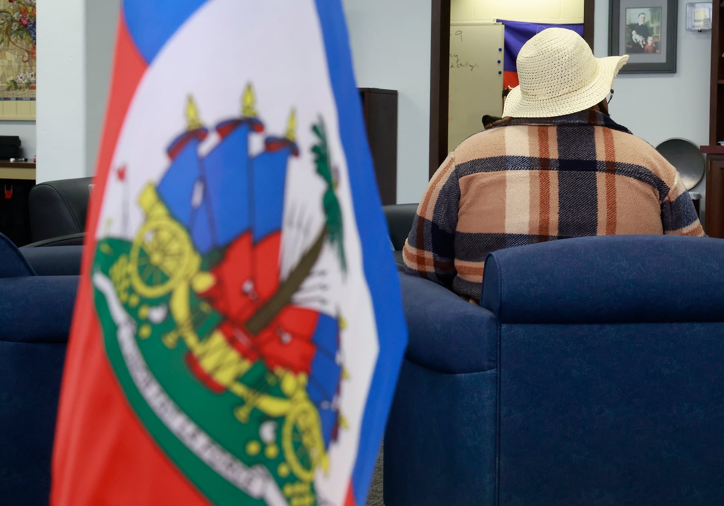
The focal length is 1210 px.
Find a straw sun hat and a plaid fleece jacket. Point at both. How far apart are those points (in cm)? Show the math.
Straw sun hat: at (559, 76), depth ≈ 285.4 cm
Plaid fleece jacket: at (541, 195), depth ≈ 271.8 cm
Gap in the image plane ≈ 29.4 cm
Depth gap = 285.4 - 271.8 = 13.6 cm
Total distance = sqrt(gap in the image plane^2 + depth gap^2) = sqrt(29.4^2 + 13.6^2) = 32.4 cm
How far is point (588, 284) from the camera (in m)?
2.421
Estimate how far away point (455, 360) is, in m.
2.496
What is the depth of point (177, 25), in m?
1.585
